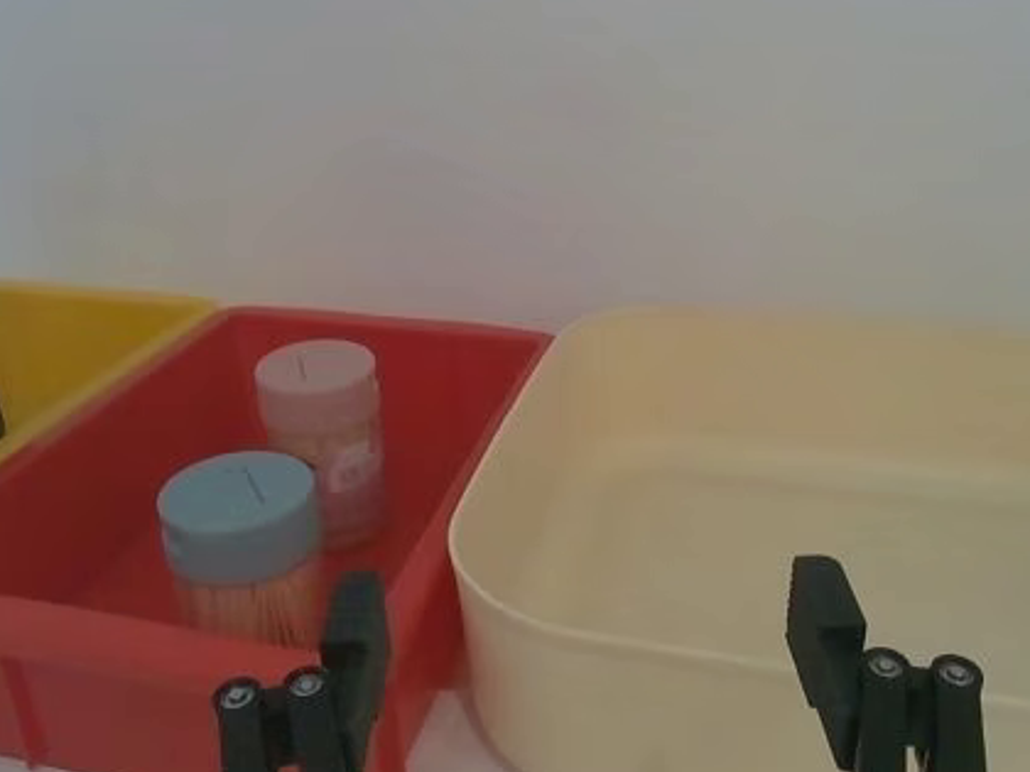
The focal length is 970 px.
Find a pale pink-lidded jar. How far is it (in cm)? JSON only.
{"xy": [315, 386], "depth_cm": 38.2}
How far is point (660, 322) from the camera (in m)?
0.466
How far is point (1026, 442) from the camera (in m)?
0.450
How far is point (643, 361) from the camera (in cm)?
47.2
